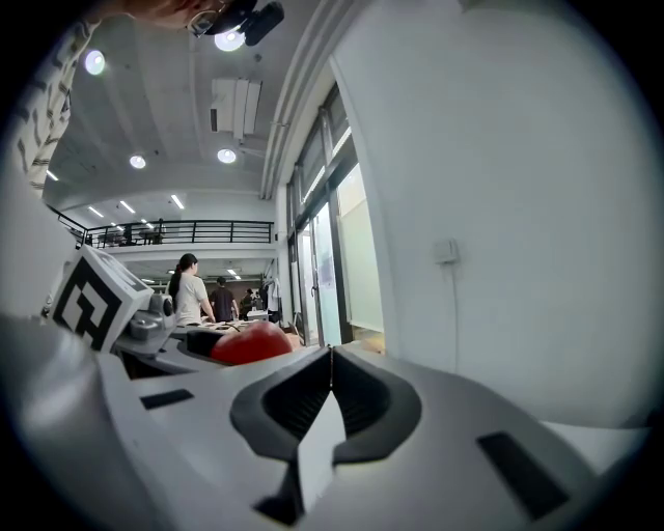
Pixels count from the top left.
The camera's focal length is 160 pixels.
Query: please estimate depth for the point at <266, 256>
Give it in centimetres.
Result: roughly 463.6cm
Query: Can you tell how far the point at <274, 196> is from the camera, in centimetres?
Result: roughly 493.2cm
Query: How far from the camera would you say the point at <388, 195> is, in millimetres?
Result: roughly 745mm
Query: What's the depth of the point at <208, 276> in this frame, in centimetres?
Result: roughly 480.1cm
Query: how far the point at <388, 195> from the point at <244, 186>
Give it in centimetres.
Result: roughly 553.1cm
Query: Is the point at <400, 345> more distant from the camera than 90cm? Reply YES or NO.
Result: NO
